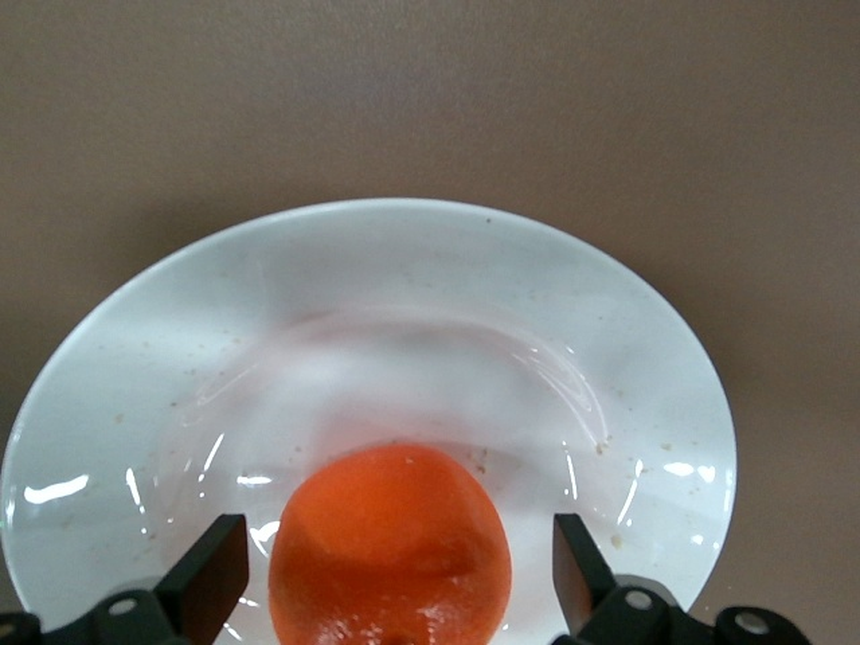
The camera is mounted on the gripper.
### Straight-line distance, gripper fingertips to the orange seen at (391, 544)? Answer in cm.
2.8

